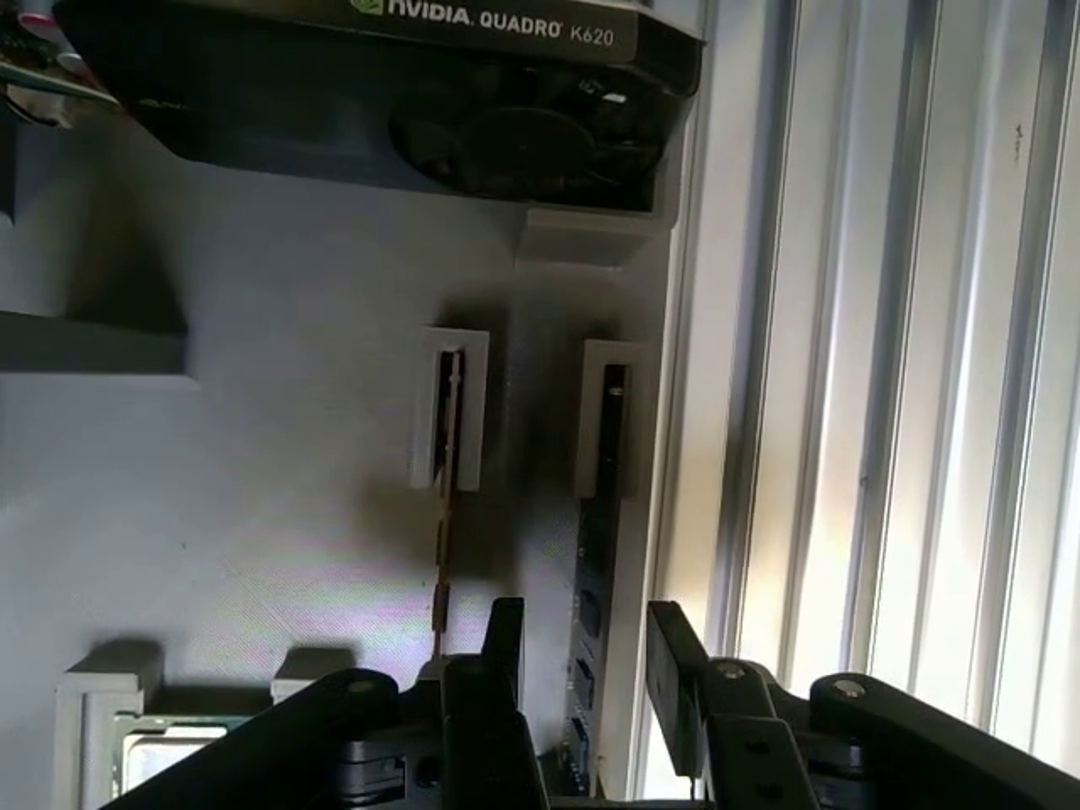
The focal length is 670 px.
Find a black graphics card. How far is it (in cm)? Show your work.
Position in the image: (503, 100)
Opposite edges: (81, 55), (684, 111)
Span in the image = sqrt((684 - 81)^2 + (111 - 55)^2) = 606 px
True span: about 9.2 cm
Depth = focal length * true span / span in the image = 670 * 9.2 / 606 = 10.2 cm
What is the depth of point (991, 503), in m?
0.186
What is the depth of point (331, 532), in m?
0.162
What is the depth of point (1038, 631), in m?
0.191
